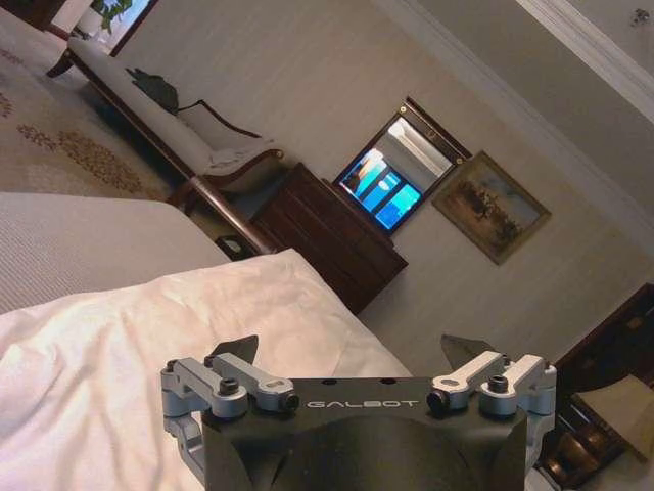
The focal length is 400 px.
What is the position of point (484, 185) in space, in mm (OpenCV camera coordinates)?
(1324, -554, 3414)

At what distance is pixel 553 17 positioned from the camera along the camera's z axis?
2.330 meters

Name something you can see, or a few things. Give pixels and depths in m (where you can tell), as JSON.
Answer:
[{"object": "dresser", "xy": [327, 235], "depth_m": 3.124}, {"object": "pale chaise", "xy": [194, 128]}, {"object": "patterned carpet", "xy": [51, 143], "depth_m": 2.311}, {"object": "mirror", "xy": [393, 179]}]

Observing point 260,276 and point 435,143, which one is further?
point 435,143

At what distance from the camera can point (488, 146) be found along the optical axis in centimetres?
339.0

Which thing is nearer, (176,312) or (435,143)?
(176,312)

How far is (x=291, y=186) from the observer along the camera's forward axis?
123.30 inches

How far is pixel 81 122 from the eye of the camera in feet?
9.414

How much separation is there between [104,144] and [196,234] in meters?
1.815

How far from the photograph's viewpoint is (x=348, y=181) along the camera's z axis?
11.584ft

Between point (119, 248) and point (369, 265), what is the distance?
2183 mm

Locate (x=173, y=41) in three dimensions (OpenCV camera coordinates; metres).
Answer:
(-1.422, -1.911, 3.647)

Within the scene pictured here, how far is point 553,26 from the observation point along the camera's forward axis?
91.94 inches

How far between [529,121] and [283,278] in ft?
9.567

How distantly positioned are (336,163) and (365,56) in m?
0.938

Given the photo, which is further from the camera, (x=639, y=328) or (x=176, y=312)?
(x=639, y=328)

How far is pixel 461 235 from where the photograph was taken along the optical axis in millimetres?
3478

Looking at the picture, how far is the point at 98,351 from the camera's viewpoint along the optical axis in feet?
1.734
